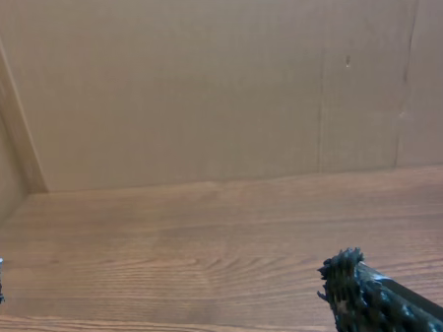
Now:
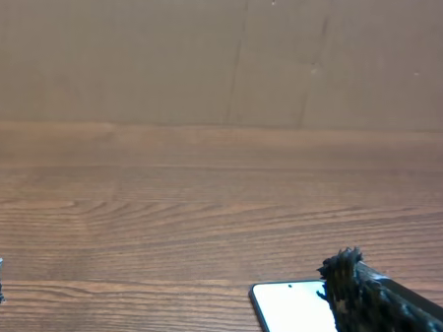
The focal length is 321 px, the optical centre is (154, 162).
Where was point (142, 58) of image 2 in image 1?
[234, 128]
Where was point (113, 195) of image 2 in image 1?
[225, 252]
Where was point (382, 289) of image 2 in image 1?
on the gripper
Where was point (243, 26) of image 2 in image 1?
[321, 89]
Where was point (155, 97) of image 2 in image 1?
[248, 156]
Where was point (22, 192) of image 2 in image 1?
[157, 252]
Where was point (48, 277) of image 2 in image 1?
[188, 321]
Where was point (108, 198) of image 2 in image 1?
[221, 255]
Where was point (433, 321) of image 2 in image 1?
on the gripper
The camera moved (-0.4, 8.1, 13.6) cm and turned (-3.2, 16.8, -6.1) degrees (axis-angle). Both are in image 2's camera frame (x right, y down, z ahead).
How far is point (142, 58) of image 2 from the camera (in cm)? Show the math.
Match in image 1: (234, 128)
Lens distortion: small
With the camera's turn undone = (234, 128) rotated by (3.2, -16.8, 6.1) degrees = (143, 115)
Disparity in y = 115 - 58 = 57 px
Pixels from centre = 115 - 162 = -47 px
Depth = (focal length * move down - pixels from centre * move ahead) / disparity = (321 * 8.1 - (-47) * 13.6) / 57 = (2600.1 - (-639.2)) / 57 = 3239.3 / 57 = 56.8 cm
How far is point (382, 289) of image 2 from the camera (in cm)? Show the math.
Match in image 1: it moves with the camera, so can't triangulate
Estimated depth ~ 7.3 cm
